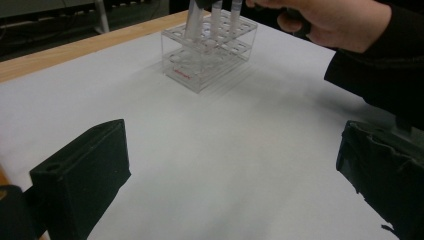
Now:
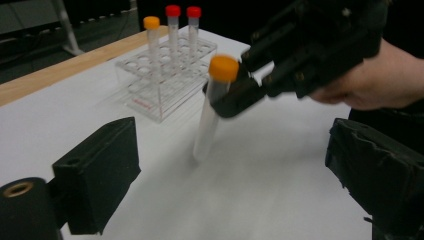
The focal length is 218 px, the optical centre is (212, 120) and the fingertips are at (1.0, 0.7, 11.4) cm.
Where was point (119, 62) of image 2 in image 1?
[165, 31]
